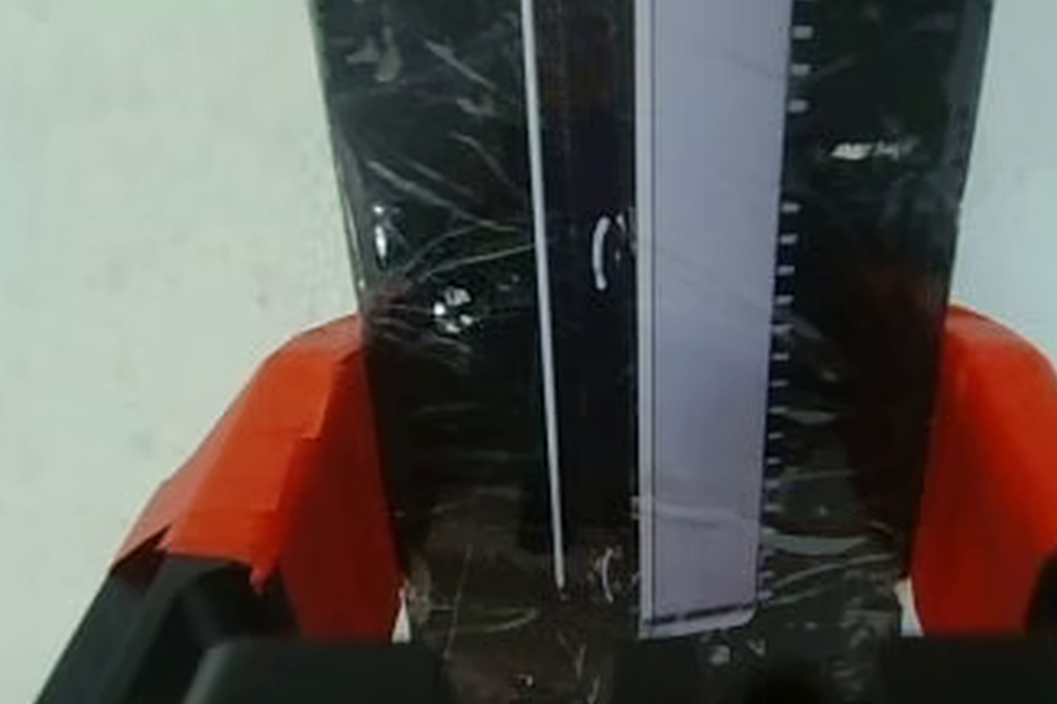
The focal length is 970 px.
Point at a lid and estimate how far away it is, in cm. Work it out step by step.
Pixel: (656, 98)
Edge pixels: (335, 155), (967, 155)
Span in the image = 967 - 335 = 632 px
True span ≈ 6.1 cm
Depth = focal length * true span / span in the image = 970 * 6.1 / 632 = 9.4 cm
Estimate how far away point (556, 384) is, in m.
0.101
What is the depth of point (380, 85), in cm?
8.9
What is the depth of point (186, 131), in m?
0.143
